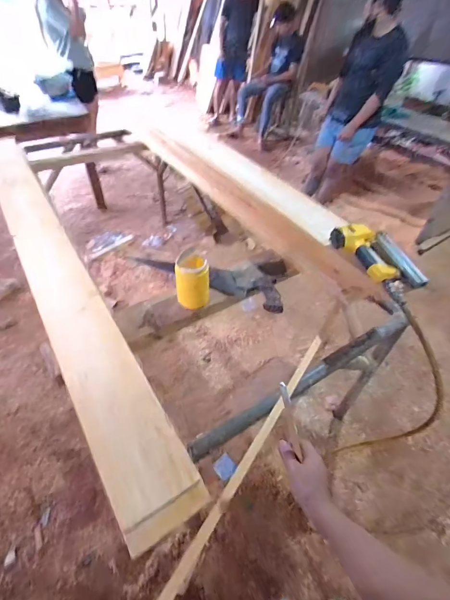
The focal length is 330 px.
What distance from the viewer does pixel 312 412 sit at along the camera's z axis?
1.588 m

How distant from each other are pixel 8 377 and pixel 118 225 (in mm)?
1379

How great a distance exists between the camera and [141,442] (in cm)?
63.5

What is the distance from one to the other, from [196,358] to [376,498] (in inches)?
39.72

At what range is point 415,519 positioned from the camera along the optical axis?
50.97 inches

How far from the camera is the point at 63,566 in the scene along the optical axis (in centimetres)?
118.3

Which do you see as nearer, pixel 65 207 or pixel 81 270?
pixel 81 270

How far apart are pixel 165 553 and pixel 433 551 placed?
0.995m

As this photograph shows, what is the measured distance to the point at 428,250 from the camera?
2249 millimetres

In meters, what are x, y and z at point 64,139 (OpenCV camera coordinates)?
(-0.997, -0.997, 2.031)

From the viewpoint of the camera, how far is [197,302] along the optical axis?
37.18 inches

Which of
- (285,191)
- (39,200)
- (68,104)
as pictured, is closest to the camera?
(285,191)

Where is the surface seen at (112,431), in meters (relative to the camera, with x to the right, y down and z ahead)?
(-0.221, 0.258, 0.642)

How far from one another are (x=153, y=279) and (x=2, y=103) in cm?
150.6

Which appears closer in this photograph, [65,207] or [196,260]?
[196,260]

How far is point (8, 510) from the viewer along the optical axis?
50.31 inches

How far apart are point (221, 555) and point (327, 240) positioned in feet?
3.890

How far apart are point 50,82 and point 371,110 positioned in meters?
2.030

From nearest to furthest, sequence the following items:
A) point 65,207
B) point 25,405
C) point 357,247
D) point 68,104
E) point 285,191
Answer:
1. point 357,247
2. point 285,191
3. point 25,405
4. point 68,104
5. point 65,207

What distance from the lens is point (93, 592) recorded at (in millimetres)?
1138

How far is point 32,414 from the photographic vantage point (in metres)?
1.553

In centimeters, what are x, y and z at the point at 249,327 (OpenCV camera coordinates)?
(14.1, 16.1, 190.7)
